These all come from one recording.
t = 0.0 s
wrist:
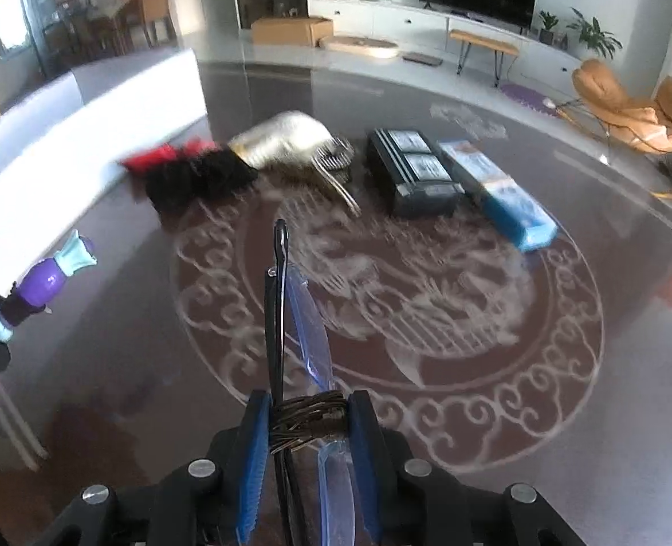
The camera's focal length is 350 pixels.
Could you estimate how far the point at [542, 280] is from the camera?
10.4 inches
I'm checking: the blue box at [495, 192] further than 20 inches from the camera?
No
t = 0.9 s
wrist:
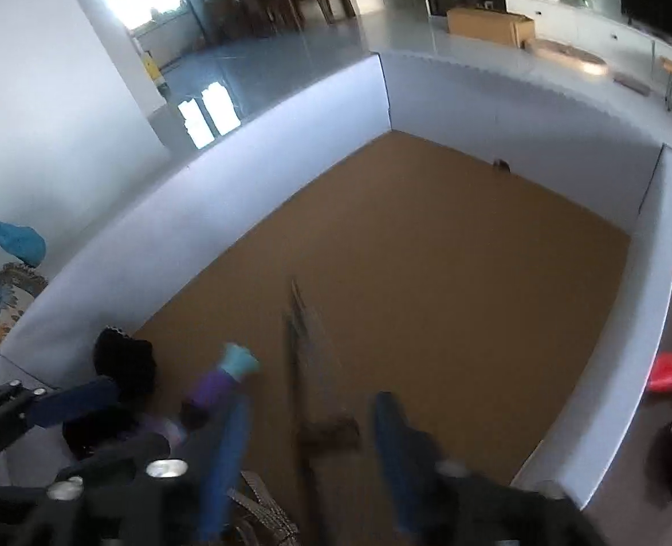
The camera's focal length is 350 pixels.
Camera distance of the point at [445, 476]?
2.8 inches
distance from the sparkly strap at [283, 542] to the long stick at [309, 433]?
2.8 inches
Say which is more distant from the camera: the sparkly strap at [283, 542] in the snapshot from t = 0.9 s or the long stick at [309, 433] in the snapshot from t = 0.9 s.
The long stick
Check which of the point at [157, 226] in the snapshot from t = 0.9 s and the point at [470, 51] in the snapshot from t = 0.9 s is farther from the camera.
The point at [470, 51] in the snapshot from t = 0.9 s
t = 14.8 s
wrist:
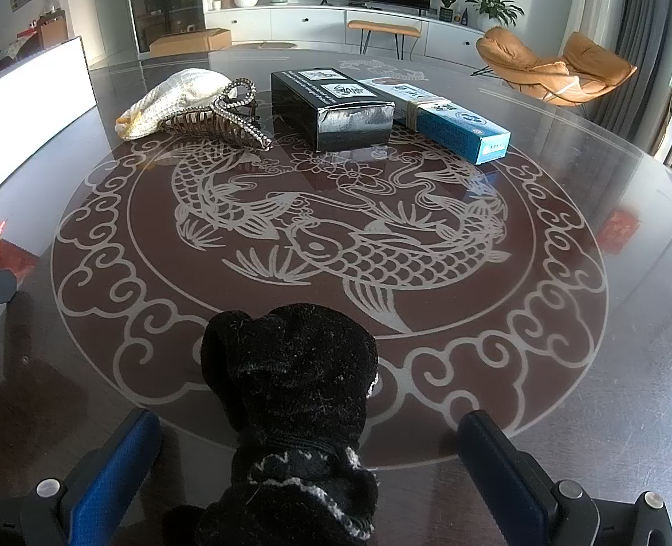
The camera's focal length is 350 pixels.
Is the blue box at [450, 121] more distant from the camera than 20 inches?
No
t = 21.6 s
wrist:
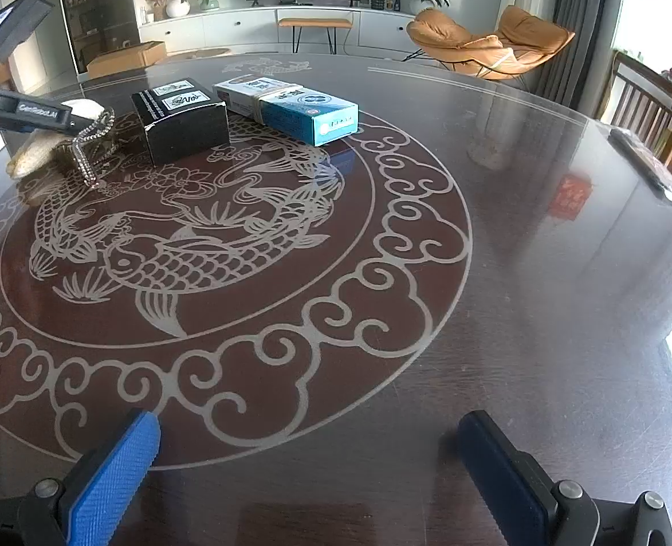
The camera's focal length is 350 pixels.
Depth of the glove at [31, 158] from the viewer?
7.7 inches
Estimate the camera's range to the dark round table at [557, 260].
6.6 inches
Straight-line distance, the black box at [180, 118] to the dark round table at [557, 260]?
9.2 inches
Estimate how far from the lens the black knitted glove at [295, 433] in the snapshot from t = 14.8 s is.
3.0 inches
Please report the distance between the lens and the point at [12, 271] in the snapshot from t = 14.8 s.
5.6 inches
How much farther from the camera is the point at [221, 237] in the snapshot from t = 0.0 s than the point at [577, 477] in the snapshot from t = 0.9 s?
5.6 inches
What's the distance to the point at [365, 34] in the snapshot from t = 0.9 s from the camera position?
105.1 inches
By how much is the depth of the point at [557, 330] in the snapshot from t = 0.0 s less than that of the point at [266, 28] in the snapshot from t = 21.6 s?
74.2 inches
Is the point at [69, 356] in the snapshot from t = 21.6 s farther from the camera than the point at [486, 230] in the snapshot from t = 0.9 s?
No
